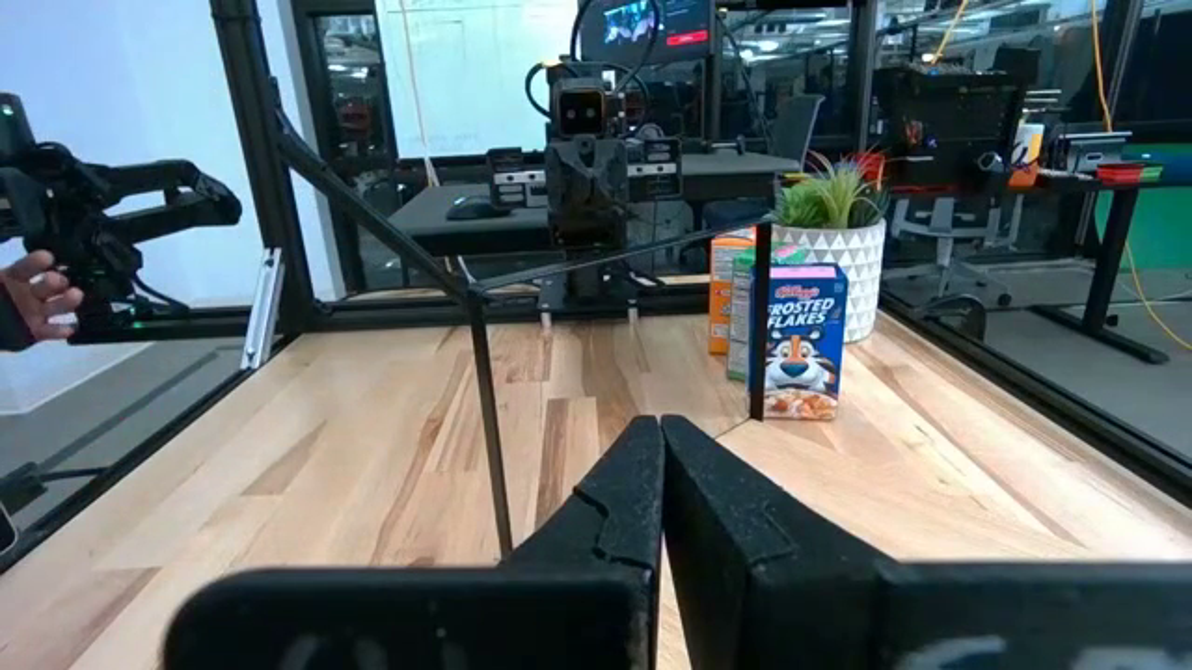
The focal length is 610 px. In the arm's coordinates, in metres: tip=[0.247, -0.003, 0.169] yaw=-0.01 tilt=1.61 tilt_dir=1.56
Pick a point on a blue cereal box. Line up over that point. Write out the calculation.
Blue cereal box: at (809, 287)
Going straight down, the gripper lands: below the image
Error right in the image ≈ 0.141 m
Error up in the image ≈ 0.361 m
Image right, in the arm's axes = (cos(yaw), sin(yaw)) = (cos(-0.01), sin(-0.01)) = (1.000, -0.010)
Image up, in the arm's axes = (-sin(yaw), cos(yaw)) = (0.010, 1.000)
Move = error right · image right + error up · image up = 0.141 · (1.000, -0.010) + 0.361 · (0.010, 1.000) = (0.145, 0.360) m
Goal = tip + move = (0.247, -0.003) + (0.145, 0.360) = (0.392, 0.357) m
Distance to move = √(0.145² + 0.360²) = 0.388 m
Lined up already (within 0.02 m)? 0.388 ≥ 0.02, so no
